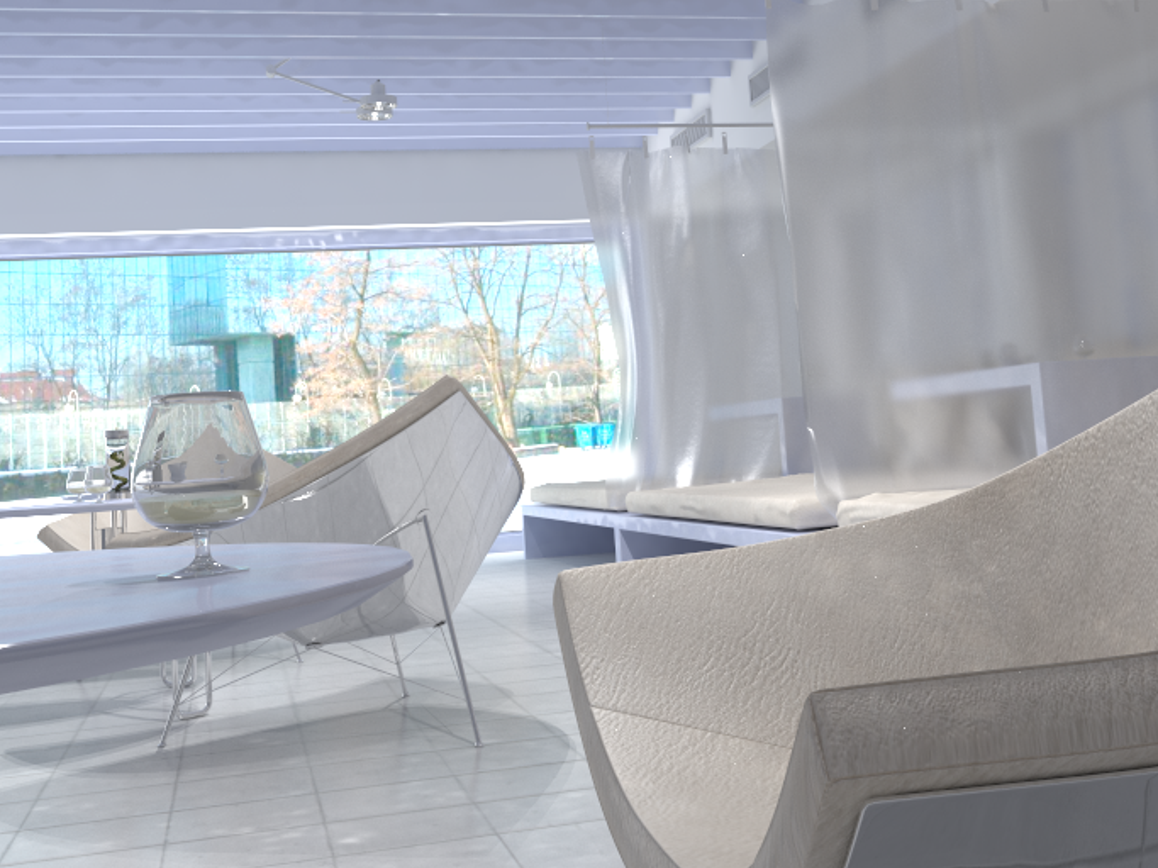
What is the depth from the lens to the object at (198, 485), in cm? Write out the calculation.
Opposite edges: (198, 392), (198, 577)
Real size across the line of sight ≈ 9.5 cm
Size in pixels = 577 − 392 = 185 px
Focal length ≈ 1500 px
Distance from the camera = focal length × real size / size in pixels = 1500 × 9.5 / 185 = 77.0 cm
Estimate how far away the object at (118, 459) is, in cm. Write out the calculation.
Opposite edges: (118, 429), (118, 497)
Real size across the line of sight ≈ 18.1 cm
Size in pixels = 497 − 429 = 68 px
Distance from the camera = focal length × real size / size in pixels = 1500 × 18.1 / 68 = 399.3 cm
